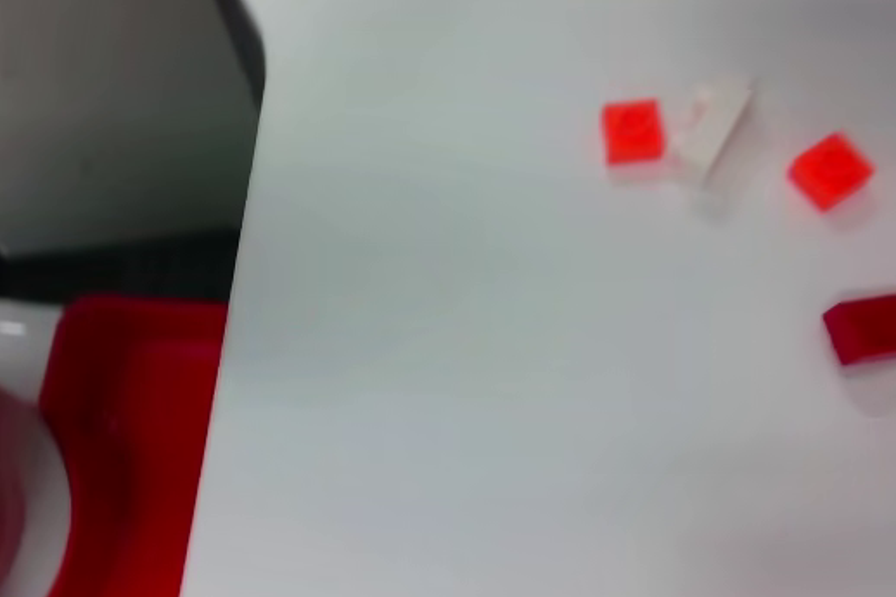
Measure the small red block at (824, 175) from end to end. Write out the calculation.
True span ≈ 1.8 cm
Edge pixels: (805, 192), (855, 149)
Span in pixels = √((855 - 805)² + (192 - 149)²) = 66 px
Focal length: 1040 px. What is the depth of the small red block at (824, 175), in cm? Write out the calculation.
Distance = focal length × true span / span in pixels = 1040 × 1.8 / 66 = 28.4 cm
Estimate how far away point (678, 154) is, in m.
0.307
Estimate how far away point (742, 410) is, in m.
0.280
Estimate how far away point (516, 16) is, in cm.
33.5
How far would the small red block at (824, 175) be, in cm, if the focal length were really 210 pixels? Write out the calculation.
Distance = focal length × true span / span in pixels = 210 × 1.8 / 66 = 5.7 cm
